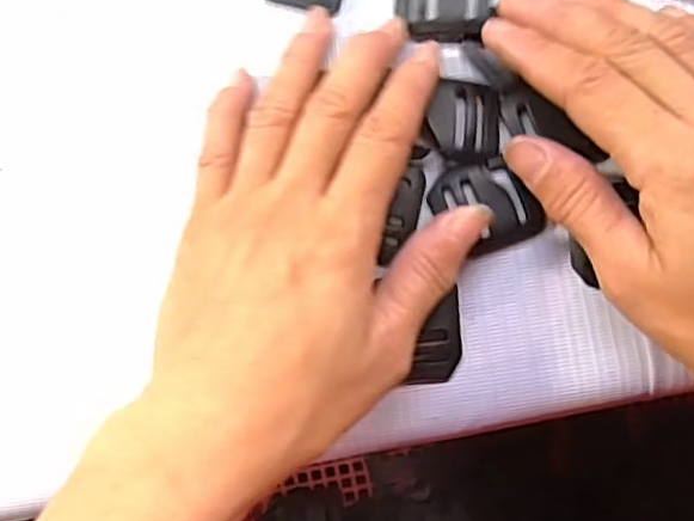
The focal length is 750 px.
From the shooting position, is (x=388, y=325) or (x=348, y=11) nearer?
(x=388, y=325)

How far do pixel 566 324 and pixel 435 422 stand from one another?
55 mm

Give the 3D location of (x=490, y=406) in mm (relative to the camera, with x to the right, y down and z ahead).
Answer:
(48, 49, 254)

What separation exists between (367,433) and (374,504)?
0.560ft

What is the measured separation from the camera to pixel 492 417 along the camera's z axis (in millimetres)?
254

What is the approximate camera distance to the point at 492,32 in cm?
24.8

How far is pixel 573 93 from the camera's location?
22.6 cm

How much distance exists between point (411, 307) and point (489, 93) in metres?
0.084

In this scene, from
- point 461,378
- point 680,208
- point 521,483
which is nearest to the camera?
point 680,208

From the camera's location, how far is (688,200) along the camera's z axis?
20.5 centimetres

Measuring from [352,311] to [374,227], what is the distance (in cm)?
2.8

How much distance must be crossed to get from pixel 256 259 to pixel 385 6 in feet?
0.366

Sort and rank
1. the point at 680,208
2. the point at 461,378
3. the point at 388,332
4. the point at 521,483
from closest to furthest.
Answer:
the point at 680,208 < the point at 388,332 < the point at 461,378 < the point at 521,483

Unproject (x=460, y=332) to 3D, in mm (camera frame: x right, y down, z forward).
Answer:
(39, 24, 255)

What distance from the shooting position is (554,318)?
0.255m

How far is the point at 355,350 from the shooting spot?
0.220 metres

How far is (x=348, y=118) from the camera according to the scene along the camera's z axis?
9.38 inches

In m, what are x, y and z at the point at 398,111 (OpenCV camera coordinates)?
(0.017, -0.048, 0.240)

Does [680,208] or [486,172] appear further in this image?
[486,172]

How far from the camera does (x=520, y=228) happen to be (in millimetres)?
257

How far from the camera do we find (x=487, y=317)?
25.6 centimetres

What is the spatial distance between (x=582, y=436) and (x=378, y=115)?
0.248m
